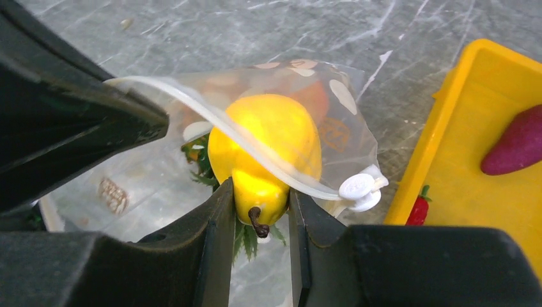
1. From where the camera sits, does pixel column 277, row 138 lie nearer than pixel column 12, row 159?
Nope.
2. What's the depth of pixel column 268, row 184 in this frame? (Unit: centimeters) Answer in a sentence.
It's about 12.7 centimeters away.
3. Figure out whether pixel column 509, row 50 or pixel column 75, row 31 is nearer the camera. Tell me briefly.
Closer: pixel column 509, row 50
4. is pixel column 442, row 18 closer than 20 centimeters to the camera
Nope.
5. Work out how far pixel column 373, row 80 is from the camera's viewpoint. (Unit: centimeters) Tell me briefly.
Close to 37.0 centimeters.
